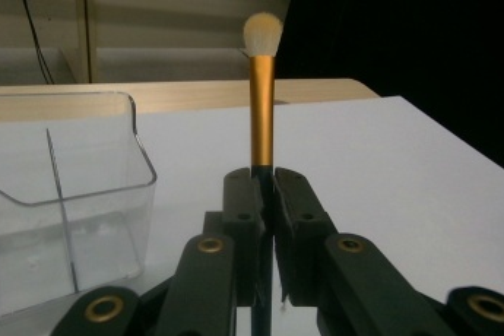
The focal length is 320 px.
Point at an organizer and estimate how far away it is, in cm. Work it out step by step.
Location: (40, 177)
Edge pixels: (39, 95), (39, 303)
Size in the image = 303 − 95 = 208 px
Real size ≈ 11.4 cm
Depth = focal length × real size / size in the image = 320 × 11.4 / 208 = 17.5 cm
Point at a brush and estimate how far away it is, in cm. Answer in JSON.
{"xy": [263, 25], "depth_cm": 8.7}
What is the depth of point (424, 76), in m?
1.081
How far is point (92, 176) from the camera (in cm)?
20.1
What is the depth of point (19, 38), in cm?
115.8
